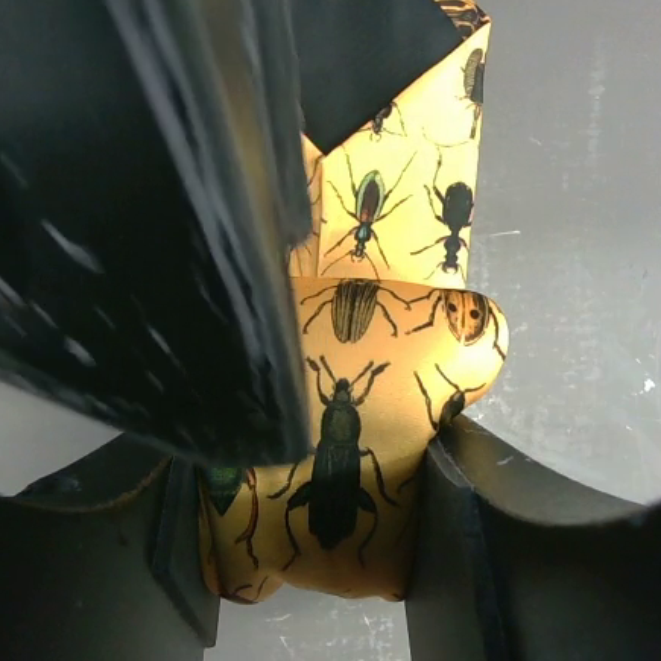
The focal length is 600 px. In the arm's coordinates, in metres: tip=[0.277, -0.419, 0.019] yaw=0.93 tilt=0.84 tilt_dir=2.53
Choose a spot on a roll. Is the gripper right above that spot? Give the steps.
Roll: pixel (392, 344)
Going straight down, the gripper lands at: (312, 375)
Error right in the image ≈ 0.016 m
Error up in the image ≈ 0.012 m
Image right, in the arm's axes = (cos(yaw), sin(yaw)) = (cos(0.93), sin(0.93)) = (0.598, 0.802)
Image up, in the arm's axes = (-sin(yaw), cos(yaw)) = (-0.802, 0.598)
Move = error right · image right + error up · image up = 0.016 · (0.598, 0.802) + 0.012 · (-0.802, 0.598) = (0.000, 0.020) m
Target = tip + move = (0.277, -0.419) + (0.000, 0.020) = (0.277, -0.399) m
Length of the move = √(0.000² + 0.020²) = 0.02000 m
Lined up (within 0.02 m)? 0.02000 ≥ 0.02, so no
